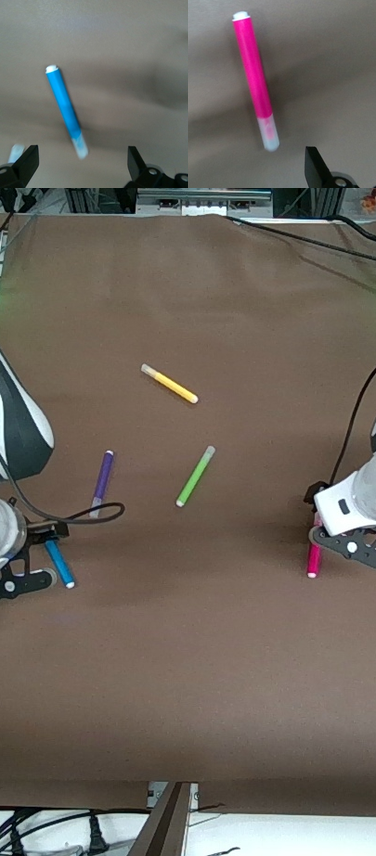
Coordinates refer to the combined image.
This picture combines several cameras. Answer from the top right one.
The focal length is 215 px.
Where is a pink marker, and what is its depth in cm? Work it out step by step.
Pixel: (255, 79)
Endpoints: (239, 11), (274, 150)
Apparent size = √((274 − 239)² + (150 − 11)²) = 143 px
True size ≈ 13.0 cm
Depth = focal length × true size ÷ apparent size = 215 × 13.0 ÷ 143 = 19.5 cm
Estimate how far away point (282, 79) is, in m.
0.197
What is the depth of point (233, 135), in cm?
20.2
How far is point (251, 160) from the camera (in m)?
0.209
